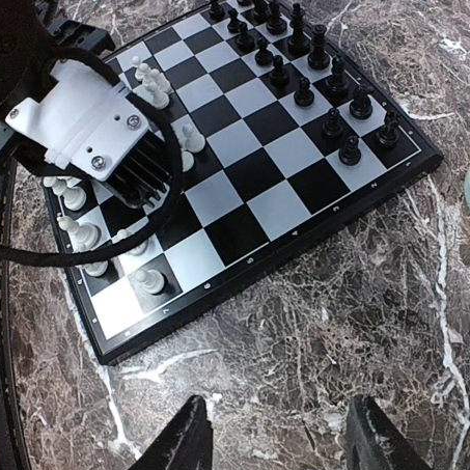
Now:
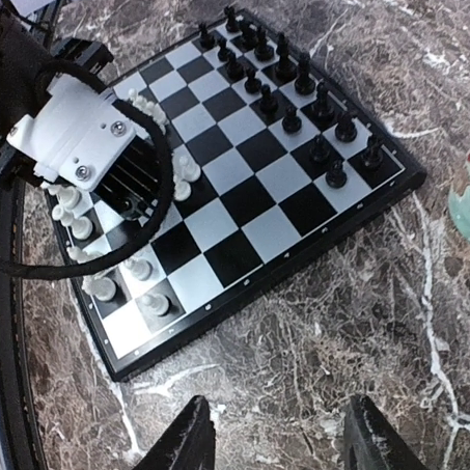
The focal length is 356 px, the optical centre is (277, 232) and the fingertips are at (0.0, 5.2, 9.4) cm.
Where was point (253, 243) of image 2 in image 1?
[259, 219]
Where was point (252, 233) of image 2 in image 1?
[258, 209]
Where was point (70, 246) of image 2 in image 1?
[60, 216]
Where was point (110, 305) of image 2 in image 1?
[101, 281]
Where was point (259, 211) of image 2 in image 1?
[267, 185]
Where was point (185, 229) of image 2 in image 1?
[185, 202]
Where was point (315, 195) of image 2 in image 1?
[327, 172]
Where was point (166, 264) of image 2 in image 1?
[163, 238]
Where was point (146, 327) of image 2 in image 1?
[139, 306]
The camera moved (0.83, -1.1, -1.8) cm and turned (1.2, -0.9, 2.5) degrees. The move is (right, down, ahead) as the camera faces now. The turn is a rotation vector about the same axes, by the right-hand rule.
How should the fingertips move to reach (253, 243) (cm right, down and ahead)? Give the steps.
In image 1: (259, 219)
Lens distortion: small
Corrected for the turn = (259, 219) rotated by (-1.2, 0.9, -2.5) degrees = (264, 227)
Parallax in y = 227 - 243 = -16 px
Pixels from centre = 227 - 232 = -5 px
Depth = (focal length * move down - pixels from centre * move ahead) / parallax = (356 * (-1.1) - (-5) * (-1.8)) / (-16) = (-391.6 - 9) / (-16) = -400.6 / (-16) = 25.0 cm
Right of the camera = (x - centre x) * depth / focal length = (253 - 277) * 25.0 / 356 = -1.7 cm
Down from the camera = (y - centre y) * depth / focal length = (243 - 232) * 25.0 / 356 = 0.8 cm
Offset = (right, down, depth) - fingertips = (-1.7, 0.8, 25.0) - (0.0, 5.2, 9.4) = (-1.7, -4.4, 15.6) cm
Would the fingertips close on that exact spot? no
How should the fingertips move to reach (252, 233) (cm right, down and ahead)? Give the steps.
In image 1: (258, 209)
Lens distortion: small
Corrected for the turn = (258, 209) rotated by (-1.2, 0.9, -2.5) degrees = (263, 217)
Parallax in y = 217 - 233 = -16 px
Pixels from centre = 217 - 232 = -15 px
Depth = (focal length * move down - pixels from centre * move ahead) / parallax = (356 * (-1.1) - (-15) * (-1.8)) / (-16) = (-391.6 - 27) / (-16) = -418.6 / (-16) = 26.2 cm
Right of the camera = (x - centre x) * depth / focal length = (252 - 277) * 26.2 / 356 = -1.8 cm
Down from the camera = (y - centre y) * depth / focal length = (233 - 232) * 26.2 / 356 = 0.1 cm
Offset = (right, down, depth) - fingertips = (-1.8, 0.1, 26.2) - (0.0, 5.2, 9.4) = (-1.8, -5.1, 16.8) cm
Would the fingertips close on that exact spot? no
